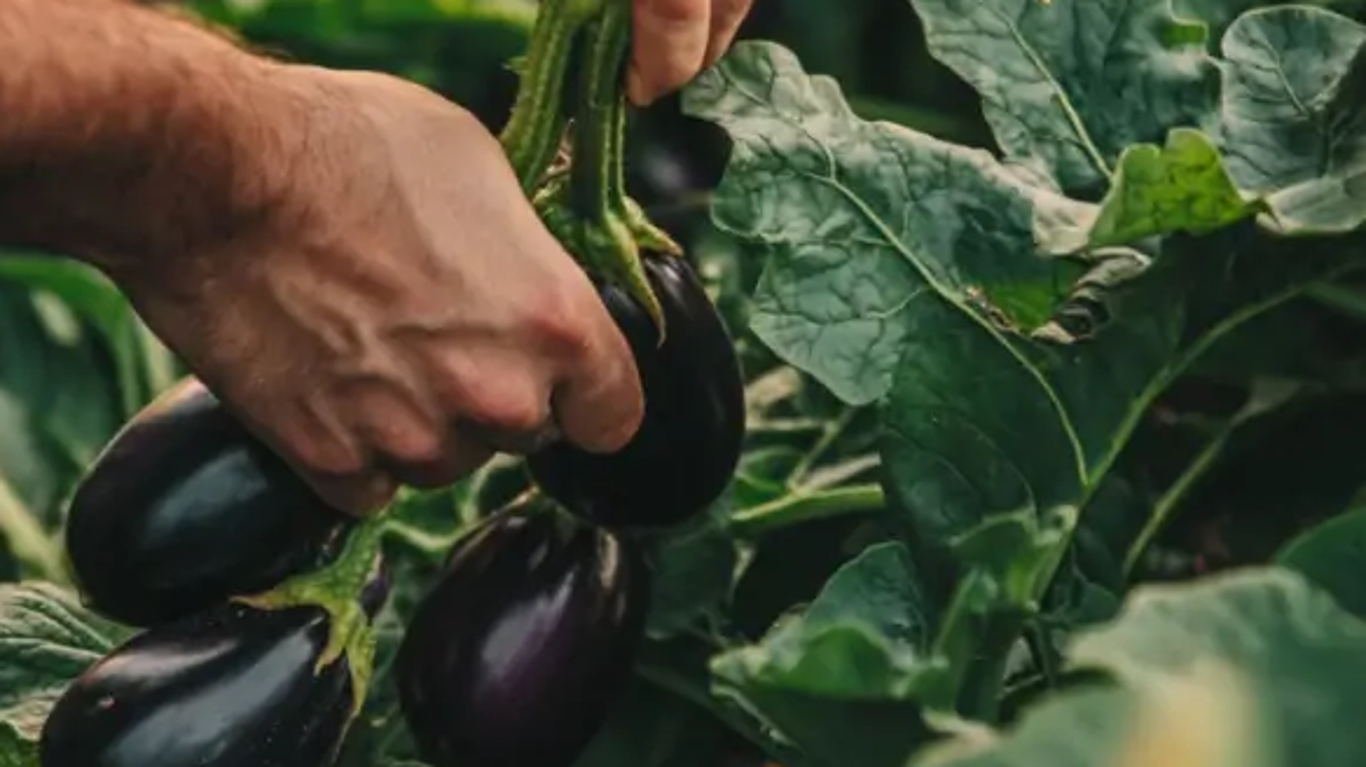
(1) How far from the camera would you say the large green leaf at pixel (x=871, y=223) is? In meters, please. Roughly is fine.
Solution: approximately 1.09 m
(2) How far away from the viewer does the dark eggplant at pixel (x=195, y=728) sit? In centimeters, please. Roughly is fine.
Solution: approximately 102 cm
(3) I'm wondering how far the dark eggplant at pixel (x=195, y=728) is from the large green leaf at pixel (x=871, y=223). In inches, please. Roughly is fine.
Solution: approximately 9 in
